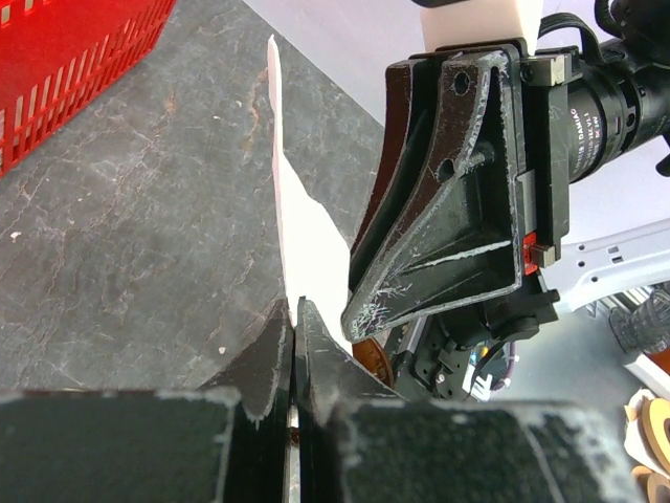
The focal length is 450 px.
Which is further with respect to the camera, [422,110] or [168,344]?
[168,344]

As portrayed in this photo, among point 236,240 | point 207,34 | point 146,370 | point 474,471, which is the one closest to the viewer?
point 474,471

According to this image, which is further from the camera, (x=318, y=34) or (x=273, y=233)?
(x=318, y=34)

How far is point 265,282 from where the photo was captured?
0.477 metres

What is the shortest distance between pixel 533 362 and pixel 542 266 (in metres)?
0.511

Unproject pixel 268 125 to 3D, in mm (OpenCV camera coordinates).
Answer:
(-88, -165, 587)

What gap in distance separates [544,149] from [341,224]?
1.311 ft

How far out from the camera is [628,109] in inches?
8.30

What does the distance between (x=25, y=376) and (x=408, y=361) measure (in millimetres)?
377

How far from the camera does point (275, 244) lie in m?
0.507

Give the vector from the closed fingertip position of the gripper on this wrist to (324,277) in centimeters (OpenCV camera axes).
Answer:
(0.9, -1.0, 0.6)

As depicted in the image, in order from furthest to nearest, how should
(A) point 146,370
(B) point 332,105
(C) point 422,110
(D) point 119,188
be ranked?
(B) point 332,105
(D) point 119,188
(A) point 146,370
(C) point 422,110

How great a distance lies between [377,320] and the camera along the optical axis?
0.199 metres

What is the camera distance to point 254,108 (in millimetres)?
588

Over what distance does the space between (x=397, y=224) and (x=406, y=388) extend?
13.96 inches

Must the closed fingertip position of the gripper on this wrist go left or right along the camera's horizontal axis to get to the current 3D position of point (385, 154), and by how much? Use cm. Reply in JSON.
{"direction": "right", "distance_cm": 3.6}

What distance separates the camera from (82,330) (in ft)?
1.175

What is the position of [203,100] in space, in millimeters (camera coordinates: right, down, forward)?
(-163, -187, 546)

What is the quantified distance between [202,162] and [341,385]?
466 millimetres

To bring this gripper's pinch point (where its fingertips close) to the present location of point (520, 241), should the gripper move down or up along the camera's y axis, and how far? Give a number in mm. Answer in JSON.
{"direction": "up", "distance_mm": 23}

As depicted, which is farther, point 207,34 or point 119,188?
point 207,34

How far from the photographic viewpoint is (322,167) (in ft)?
1.996

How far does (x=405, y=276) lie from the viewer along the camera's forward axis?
0.654 ft

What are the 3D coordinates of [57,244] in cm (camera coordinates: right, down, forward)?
(-24.3, -0.6, 37.6)

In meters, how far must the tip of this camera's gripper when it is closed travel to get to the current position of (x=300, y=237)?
0.027

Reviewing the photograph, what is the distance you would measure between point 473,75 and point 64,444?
0.566 feet

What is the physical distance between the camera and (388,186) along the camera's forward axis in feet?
0.681
